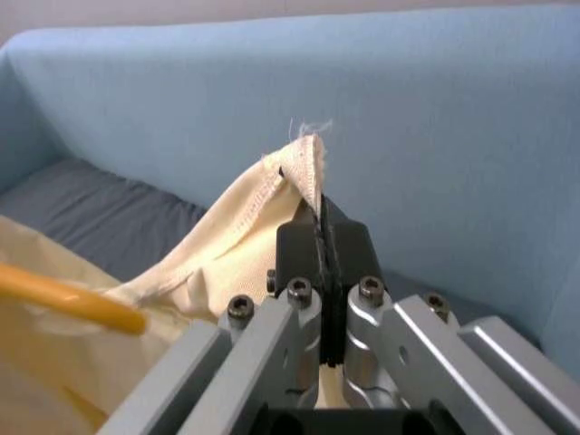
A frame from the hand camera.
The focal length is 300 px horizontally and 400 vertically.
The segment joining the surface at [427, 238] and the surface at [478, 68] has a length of 0.252 meters.
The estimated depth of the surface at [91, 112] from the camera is 0.981 meters.
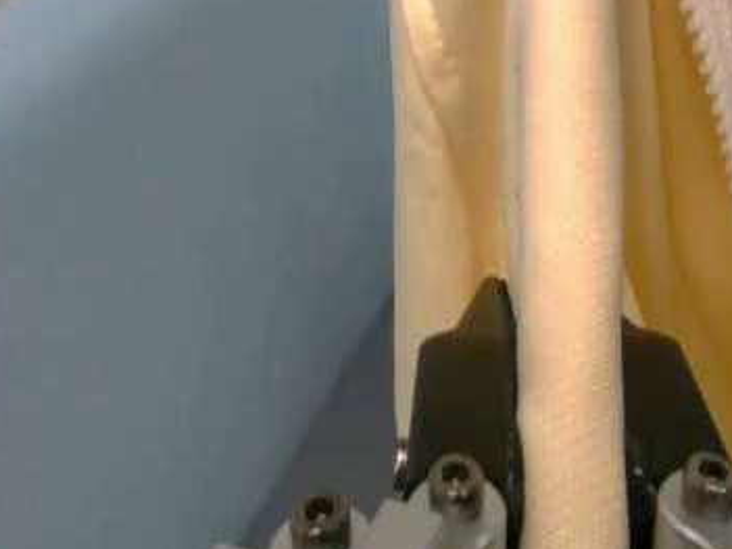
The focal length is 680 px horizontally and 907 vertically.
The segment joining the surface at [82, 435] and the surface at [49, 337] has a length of 0.064 meters.
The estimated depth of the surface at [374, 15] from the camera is 0.811 meters.
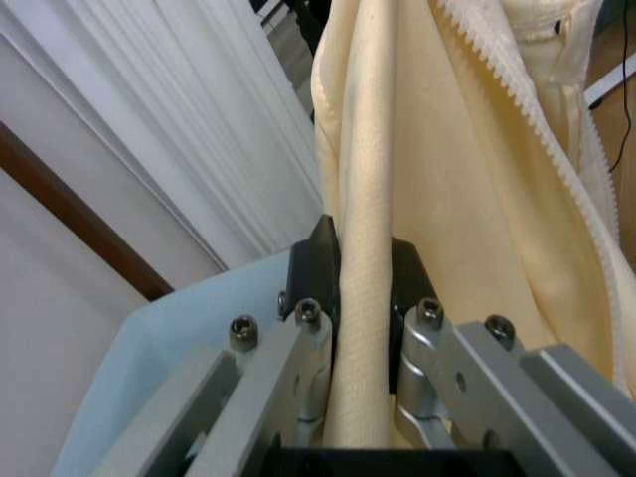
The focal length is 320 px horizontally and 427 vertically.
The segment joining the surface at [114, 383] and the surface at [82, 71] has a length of 0.686 meters.
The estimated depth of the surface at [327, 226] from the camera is 0.129 meters.
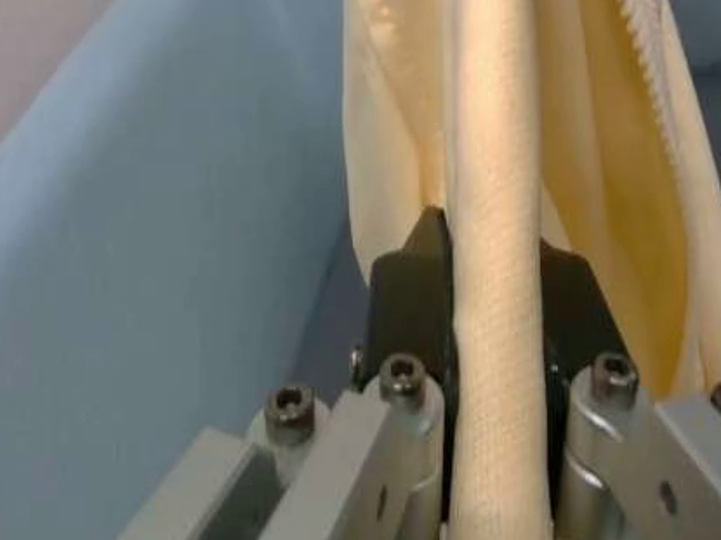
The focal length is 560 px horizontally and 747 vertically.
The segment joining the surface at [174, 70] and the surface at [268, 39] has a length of 0.179 meters.
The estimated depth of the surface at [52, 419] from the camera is 0.547 meters.
